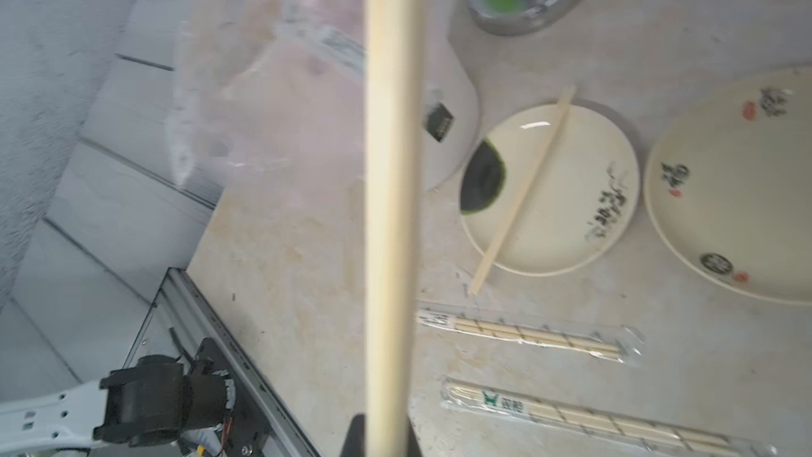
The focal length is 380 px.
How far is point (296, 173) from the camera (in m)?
0.292
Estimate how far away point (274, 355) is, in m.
0.496
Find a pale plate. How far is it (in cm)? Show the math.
Position in the image: (790, 173)
Opposite edges: (788, 68), (788, 302)
Apparent size = 302 - 68 = 234 px
True size: about 15.2 cm
Distance = focal length * true size / apparent size = 380 * 15.2 / 234 = 24.7 cm
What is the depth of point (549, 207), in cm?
33.6
